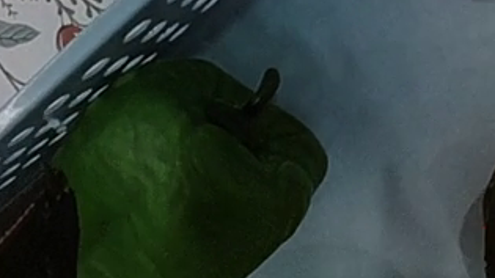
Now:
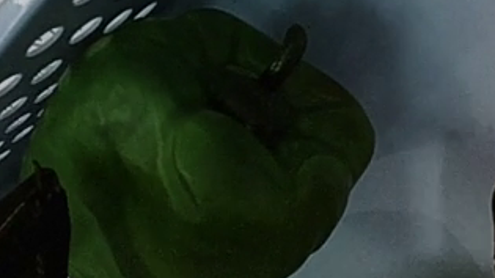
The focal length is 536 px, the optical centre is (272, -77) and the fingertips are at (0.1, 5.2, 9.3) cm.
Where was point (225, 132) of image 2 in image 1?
[224, 139]
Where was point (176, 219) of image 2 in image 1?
[188, 200]
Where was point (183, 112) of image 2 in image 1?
[193, 124]
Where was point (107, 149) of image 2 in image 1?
[134, 153]
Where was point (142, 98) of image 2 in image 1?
[164, 113]
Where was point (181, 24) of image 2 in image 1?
[182, 66]
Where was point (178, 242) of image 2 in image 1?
[189, 219]
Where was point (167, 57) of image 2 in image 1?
[177, 87]
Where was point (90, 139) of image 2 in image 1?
[121, 145]
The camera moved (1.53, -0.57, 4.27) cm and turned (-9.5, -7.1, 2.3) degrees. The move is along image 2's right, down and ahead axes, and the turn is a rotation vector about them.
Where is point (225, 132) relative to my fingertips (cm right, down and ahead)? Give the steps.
Same point in image 1: (224, 139)
Lens distortion: large, but it has little effect on this depth
Without the rotation = (224, 139) rotated by (9.5, 7.1, -2.3) degrees = (298, 41)
Parallax in y = 41 - 132 = -91 px
Pixels from centre = 41 - (-77) = 118 px
Depth = (focal length · move down - pixels from centre · move ahead) / parallax = (536 · (-0.57) - 118 · 4.27) / (-91) = (-305.52 - 503.86) / (-91) = -809.38 / (-91) = 8.9 cm
Right of the camera ≈ -0.8 cm
Down from the camera ≈ 3.7 cm
From the fingertips = (right, down, depth) - fingertips = (-0.8, 3.7, 8.9) - (0.1, 5.2, 9.3) = (-0.9, -1.5, -0.4) cm
Between the fingers? maybe
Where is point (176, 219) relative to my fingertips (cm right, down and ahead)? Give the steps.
Same point in image 1: (188, 200)
Lens distortion: large, but it has little effect on this depth
Without the rotation = (188, 200) rotated by (9.5, 7.1, -2.3) degrees = (267, 95)
Parallax in y = 95 - 219 = -124 px
Pixels from centre = 95 - (-77) = 172 px
Depth = (focal length · move down - pixels from centre · move ahead) / parallax = (536 · (-0.57) - 172 · 4.27) / (-124) = (-305.52 - 734.44) / (-124) = -1039.96 / (-124) = 8.4 cm
Right of the camera ≈ -1.7 cm
Down from the camera ≈ 5.2 cm
From the fingertips = (right, down, depth) - fingertips = (-1.7, 5.2, 8.4) - (0.1, 5.2, 9.3) = (-1.8, 0.0, -0.9) cm
Between the fingers? yes
